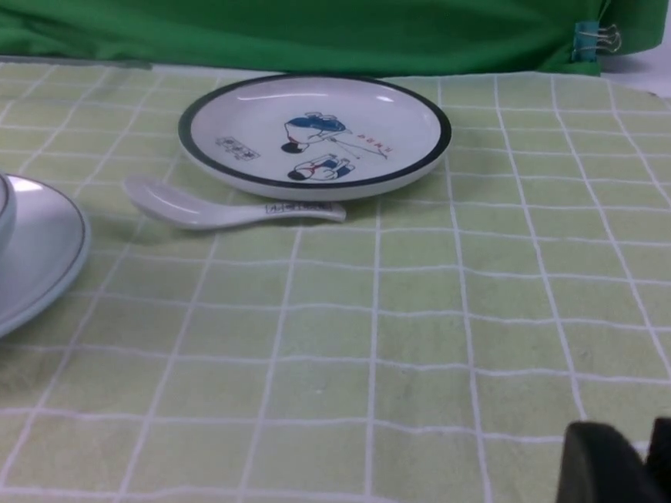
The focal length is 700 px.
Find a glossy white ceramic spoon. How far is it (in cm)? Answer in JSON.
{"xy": [163, 202], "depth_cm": 43.9}
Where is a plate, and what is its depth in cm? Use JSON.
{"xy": [303, 137], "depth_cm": 52.0}
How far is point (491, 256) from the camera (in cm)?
41.2
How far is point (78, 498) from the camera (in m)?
0.268
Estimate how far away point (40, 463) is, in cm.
28.2
